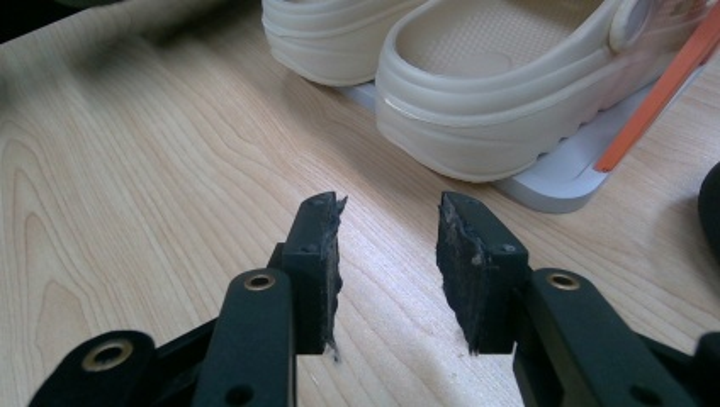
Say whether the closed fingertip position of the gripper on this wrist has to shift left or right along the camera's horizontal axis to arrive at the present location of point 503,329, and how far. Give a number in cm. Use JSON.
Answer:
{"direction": "right", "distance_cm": 2.2}

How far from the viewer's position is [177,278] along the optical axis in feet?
0.60

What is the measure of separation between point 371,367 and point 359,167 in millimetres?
107

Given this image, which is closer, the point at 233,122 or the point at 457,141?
the point at 457,141

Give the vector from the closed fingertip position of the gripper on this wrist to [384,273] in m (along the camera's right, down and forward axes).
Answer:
(0.003, 0.026, 0.059)

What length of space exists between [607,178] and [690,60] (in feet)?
0.19

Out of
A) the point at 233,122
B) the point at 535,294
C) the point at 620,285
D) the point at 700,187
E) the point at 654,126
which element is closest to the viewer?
the point at 535,294

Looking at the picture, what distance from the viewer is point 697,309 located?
0.478 ft

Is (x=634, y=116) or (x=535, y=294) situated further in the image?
(x=634, y=116)

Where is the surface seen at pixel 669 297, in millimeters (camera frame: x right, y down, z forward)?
(127, 39, 150)

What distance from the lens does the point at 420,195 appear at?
0.637 feet

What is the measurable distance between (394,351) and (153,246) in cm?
13.8

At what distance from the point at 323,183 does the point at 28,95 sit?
0.913 ft

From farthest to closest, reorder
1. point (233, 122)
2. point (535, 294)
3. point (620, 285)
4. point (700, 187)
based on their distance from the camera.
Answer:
point (233, 122) > point (700, 187) > point (620, 285) > point (535, 294)

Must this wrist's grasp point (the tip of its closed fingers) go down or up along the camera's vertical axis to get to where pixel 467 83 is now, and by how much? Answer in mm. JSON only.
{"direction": "up", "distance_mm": 52}

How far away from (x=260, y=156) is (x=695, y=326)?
22.1 centimetres

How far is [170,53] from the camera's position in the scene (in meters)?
0.31

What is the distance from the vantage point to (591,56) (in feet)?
0.50

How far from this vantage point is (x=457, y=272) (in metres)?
0.09

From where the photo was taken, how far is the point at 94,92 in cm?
29.1

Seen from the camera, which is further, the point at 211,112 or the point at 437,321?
the point at 211,112

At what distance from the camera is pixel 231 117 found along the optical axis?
9.89 inches

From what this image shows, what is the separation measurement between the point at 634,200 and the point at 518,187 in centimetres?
5.6

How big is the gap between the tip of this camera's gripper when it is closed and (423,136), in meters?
0.06

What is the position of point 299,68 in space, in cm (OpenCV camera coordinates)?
(-3.6, -8.2, 22.5)

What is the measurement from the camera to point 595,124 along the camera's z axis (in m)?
0.19

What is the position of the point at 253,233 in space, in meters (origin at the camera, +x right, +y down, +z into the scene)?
(-0.055, 0.016, 0.193)
